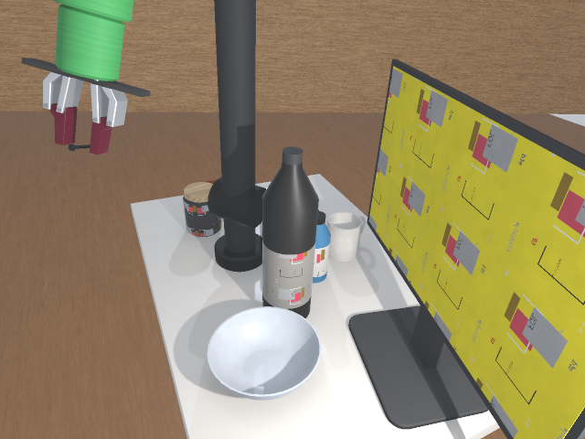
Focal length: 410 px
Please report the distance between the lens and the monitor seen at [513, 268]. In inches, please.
It's 16.3 inches away.

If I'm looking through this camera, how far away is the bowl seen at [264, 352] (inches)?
It's roughly 26.4 inches from the lens.

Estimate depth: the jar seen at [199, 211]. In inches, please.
It's roughly 35.7 inches from the lens.

